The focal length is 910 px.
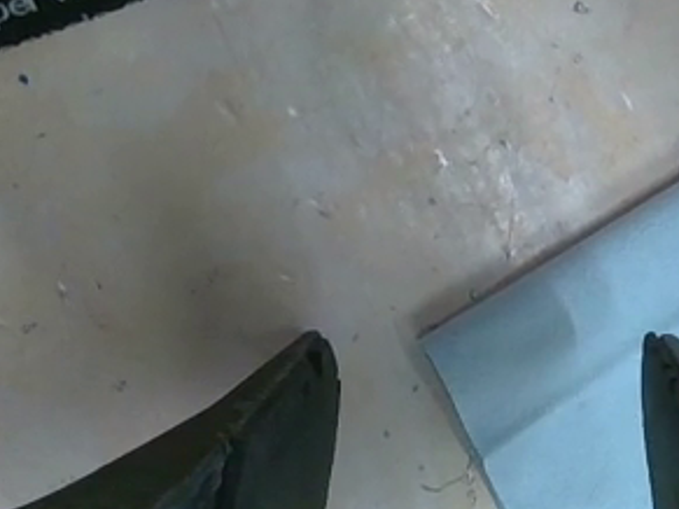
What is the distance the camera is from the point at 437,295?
0.522 feet

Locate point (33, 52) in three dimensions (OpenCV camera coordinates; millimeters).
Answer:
(-43, -29, 137)

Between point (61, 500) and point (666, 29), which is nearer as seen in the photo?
point (61, 500)

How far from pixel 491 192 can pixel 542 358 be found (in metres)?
0.03

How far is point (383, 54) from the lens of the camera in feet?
0.49

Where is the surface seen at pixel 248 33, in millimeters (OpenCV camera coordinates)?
(-14, -34, 144)

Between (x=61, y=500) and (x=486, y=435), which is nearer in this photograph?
(x=61, y=500)

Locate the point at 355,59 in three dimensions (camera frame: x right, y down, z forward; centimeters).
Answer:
(0.3, -3.1, 14.8)

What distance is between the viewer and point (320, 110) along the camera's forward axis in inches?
5.84

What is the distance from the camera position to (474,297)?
0.528 feet

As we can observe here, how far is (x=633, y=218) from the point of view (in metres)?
0.17

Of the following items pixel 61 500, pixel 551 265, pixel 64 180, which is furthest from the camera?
pixel 551 265

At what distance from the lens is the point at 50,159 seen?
141 mm

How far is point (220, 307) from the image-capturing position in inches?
5.93

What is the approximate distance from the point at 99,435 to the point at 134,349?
0.01m

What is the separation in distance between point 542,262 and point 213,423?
3.01 inches

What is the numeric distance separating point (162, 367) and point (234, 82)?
0.152 ft

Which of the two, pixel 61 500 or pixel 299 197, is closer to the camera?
pixel 61 500

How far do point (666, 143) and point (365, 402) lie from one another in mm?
73

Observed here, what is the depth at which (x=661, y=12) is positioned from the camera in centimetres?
16.0

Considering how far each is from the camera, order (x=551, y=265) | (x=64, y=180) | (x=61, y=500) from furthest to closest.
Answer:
(x=551, y=265)
(x=64, y=180)
(x=61, y=500)

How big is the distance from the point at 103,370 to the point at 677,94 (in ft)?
0.36

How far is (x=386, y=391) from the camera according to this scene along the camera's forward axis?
16.0cm
